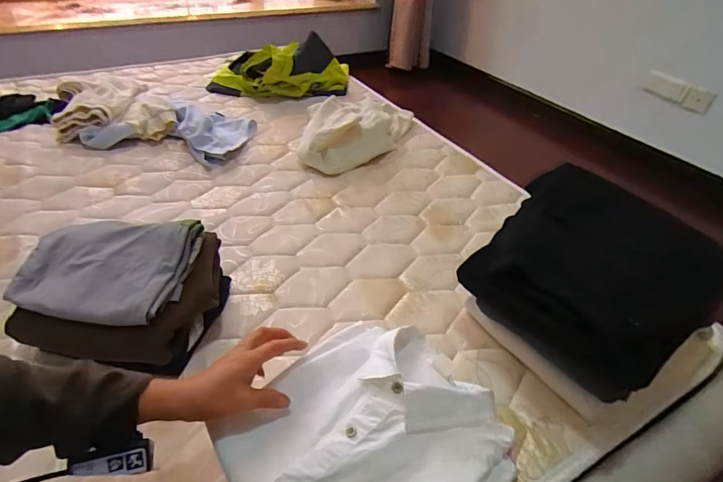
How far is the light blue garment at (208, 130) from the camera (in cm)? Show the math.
Endpoints: (173, 104), (257, 127)
Real size ≈ 23.9 cm
Apparent size = √((257 - 173)² + (127 - 104)²) = 87 px
Focal length ≈ 400 px
Distance from the camera = focal length · real size / apparent size = 400 · 23.9 / 87 = 109.9 cm
